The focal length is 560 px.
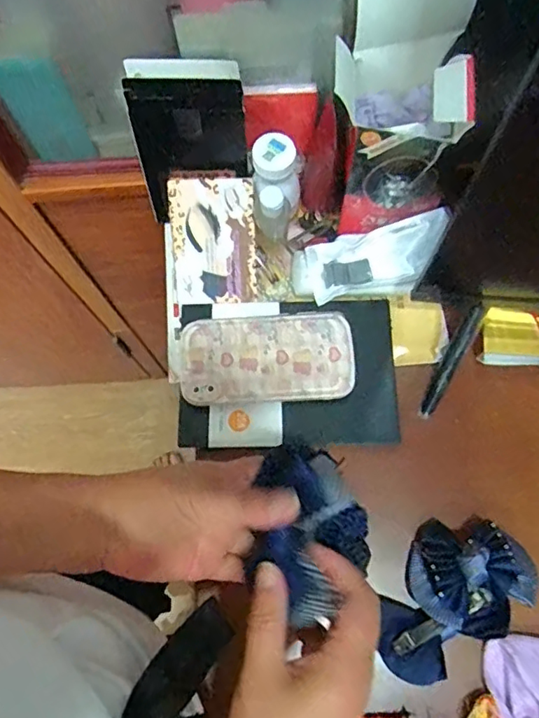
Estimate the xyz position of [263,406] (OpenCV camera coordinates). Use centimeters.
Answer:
(-0.6, 4.5, 52.8)

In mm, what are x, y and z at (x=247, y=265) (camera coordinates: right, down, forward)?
(-22, -93, 556)

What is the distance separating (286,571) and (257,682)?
6.2 centimetres

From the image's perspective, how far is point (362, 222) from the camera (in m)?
0.557

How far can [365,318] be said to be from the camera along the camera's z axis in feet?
1.877

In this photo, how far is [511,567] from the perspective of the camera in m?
0.464

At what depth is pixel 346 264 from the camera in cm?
55.6

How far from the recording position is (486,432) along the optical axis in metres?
0.555

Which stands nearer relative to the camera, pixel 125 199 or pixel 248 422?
pixel 248 422

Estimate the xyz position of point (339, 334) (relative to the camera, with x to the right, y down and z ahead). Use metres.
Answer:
(0.067, -0.024, 0.535)

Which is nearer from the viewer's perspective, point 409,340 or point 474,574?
point 474,574

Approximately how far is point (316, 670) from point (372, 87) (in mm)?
431

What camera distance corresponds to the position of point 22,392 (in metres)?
1.359

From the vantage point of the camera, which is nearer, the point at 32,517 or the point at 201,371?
the point at 32,517

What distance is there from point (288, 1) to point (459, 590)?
1.627 feet

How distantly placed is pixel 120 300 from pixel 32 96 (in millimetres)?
435

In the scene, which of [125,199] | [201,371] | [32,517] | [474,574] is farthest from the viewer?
[125,199]

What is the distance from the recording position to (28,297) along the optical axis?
88.0 centimetres

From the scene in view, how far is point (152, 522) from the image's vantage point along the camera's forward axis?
334mm

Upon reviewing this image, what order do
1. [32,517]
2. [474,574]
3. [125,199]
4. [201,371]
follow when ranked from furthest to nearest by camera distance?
[125,199] → [201,371] → [474,574] → [32,517]

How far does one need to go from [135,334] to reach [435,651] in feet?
2.600

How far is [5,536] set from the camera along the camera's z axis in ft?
1.029

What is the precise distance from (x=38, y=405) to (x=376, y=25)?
3.917 feet
